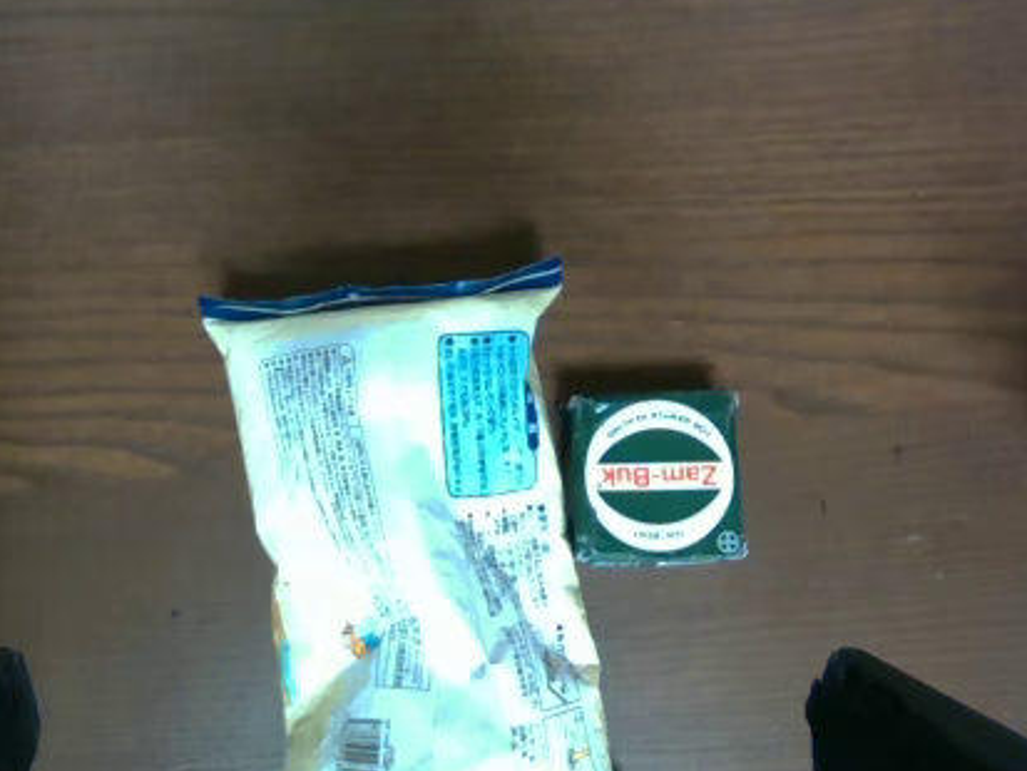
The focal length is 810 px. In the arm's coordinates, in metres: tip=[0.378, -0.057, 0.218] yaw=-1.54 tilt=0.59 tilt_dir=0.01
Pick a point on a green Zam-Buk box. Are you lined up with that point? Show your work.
Green Zam-Buk box: at (655, 471)
Spot straight below the gripper: (404, 581)
Offset right in the picture ≈ 0.092 m
Offset up in the picture ≈ 0.039 m
Picture right, in the arm's axes = (cos(yaw), sin(yaw)) = (cos(-1.54), sin(-1.54)) = (0.031, -1.000)
Picture up, in the arm's axes = (-sin(yaw), cos(yaw)) = (1.000, 0.031)
Move = offset right · picture right + offset up · picture up = 0.092 · (0.031, -1.000) + 0.039 · (1.000, 0.031) = (0.042, -0.091) m
Goal = tip + move = (0.378, -0.057) + (0.042, -0.091) = (0.420, -0.148) m
Length of the move = √(0.042² + (-0.091)²) = 0.100 m
Lined up (within 0.02 m)? 0.100 ≥ 0.02, so no
